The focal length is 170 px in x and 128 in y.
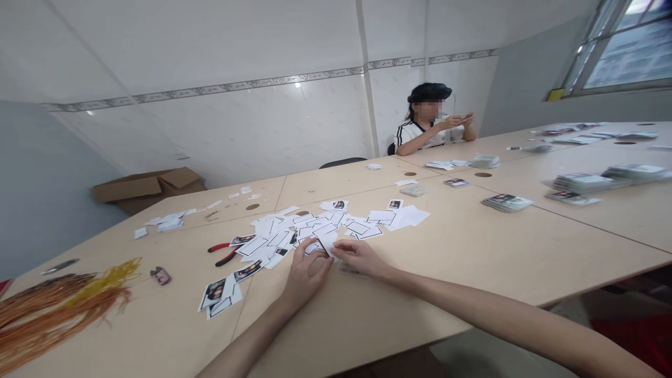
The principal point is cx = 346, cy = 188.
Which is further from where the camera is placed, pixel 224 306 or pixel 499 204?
pixel 499 204

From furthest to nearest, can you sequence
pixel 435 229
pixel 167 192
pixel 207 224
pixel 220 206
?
pixel 167 192 > pixel 220 206 > pixel 207 224 > pixel 435 229

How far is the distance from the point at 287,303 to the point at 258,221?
15.21 inches

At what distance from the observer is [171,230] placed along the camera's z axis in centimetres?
61.7

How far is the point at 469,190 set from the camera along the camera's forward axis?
55.6 centimetres

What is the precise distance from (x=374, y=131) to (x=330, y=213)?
74.66 inches

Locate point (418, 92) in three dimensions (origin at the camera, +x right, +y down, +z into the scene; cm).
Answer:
(41.8, -74.7, 96.6)

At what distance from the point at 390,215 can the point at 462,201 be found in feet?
0.761

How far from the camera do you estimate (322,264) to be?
0.289m

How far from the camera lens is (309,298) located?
0.268m

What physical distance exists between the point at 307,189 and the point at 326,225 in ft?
1.155

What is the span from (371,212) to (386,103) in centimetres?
189.0

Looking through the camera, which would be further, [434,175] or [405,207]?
[434,175]

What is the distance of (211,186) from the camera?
207.0cm

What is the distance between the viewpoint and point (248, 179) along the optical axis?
201.1 cm

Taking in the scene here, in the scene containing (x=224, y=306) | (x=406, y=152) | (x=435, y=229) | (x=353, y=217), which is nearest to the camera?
(x=224, y=306)

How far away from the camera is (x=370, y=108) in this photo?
1868mm

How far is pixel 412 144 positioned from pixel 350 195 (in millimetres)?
711

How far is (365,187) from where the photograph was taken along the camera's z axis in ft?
2.330

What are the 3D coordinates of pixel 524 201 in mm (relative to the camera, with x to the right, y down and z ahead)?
(476, 45, 442)

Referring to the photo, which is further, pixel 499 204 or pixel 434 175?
pixel 434 175

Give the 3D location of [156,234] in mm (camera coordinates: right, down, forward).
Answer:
(-694, 222, 605)

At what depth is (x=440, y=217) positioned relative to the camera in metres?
0.442
